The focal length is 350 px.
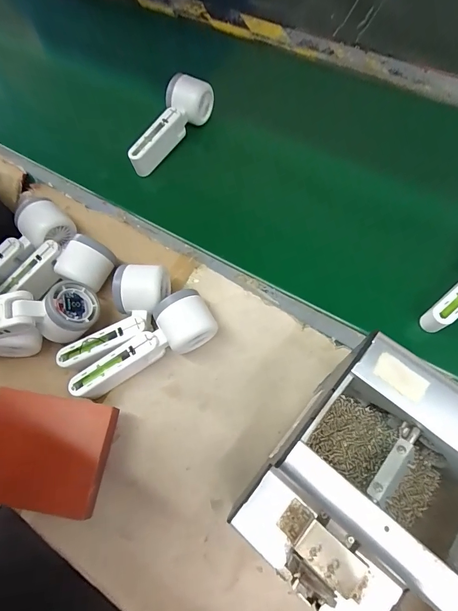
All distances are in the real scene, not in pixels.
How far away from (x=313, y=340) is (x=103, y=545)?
0.30 metres

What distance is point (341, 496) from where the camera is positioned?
212mm

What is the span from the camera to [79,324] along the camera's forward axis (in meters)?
0.38

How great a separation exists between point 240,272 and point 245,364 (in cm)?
12.0

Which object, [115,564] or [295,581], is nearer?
[295,581]

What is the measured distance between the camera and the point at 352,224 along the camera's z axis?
0.53 meters

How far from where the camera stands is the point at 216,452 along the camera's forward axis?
1.198 ft

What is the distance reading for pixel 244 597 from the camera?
1.025 ft

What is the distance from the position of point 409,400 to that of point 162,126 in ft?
1.56

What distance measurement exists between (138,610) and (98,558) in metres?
0.06

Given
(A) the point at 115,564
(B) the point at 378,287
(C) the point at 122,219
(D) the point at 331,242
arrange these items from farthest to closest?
1. (B) the point at 378,287
2. (D) the point at 331,242
3. (C) the point at 122,219
4. (A) the point at 115,564

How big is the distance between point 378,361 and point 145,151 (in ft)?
1.37

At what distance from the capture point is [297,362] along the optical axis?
386 millimetres

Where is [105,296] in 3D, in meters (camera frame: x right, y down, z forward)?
(-0.161, -0.011, 0.450)

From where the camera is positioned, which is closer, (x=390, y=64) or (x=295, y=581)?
(x=295, y=581)

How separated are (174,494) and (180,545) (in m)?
0.04

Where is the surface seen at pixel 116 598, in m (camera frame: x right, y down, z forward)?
(-0.103, 0.270, 0.318)

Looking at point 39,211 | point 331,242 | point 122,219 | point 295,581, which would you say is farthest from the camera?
point 331,242

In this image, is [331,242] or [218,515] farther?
[331,242]

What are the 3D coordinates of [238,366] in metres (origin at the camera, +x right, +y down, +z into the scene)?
(0.010, 0.069, 0.389)

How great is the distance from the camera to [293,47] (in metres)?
0.63

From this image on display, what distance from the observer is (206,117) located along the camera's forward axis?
56.1 centimetres

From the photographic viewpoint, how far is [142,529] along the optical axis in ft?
1.12
